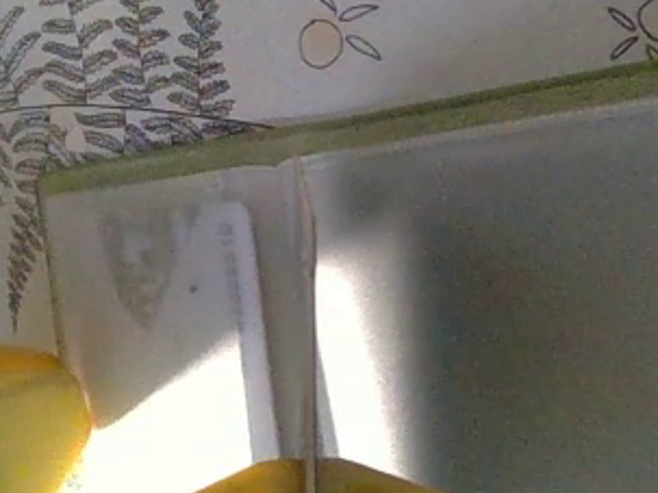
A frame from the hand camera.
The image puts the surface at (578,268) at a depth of 11 centimetres.
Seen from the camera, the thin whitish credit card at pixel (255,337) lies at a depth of 13 centimetres.
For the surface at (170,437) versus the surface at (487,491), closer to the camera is the surface at (487,491).
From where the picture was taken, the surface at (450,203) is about 12 centimetres away.
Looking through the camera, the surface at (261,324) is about 13 centimetres away.
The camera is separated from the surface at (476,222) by 11 centimetres.
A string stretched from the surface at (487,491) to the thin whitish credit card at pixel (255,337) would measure 4 centimetres.
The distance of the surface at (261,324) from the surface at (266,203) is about 2 centimetres.
